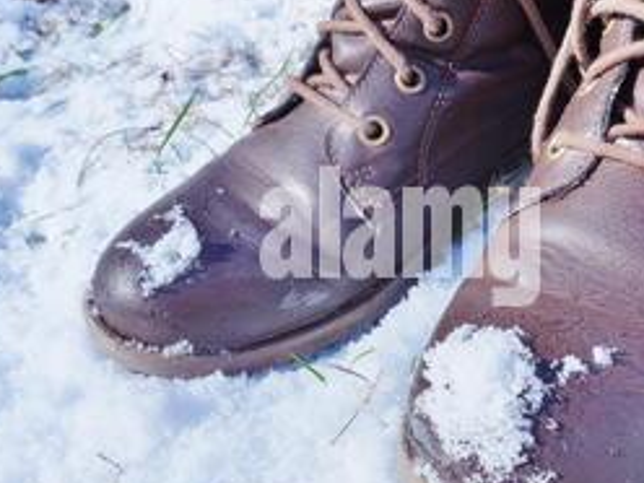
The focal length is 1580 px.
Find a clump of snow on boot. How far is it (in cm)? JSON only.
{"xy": [484, 398], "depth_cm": 43.4}
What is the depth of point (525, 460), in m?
0.424
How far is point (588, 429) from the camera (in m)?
0.428
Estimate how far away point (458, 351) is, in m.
0.450
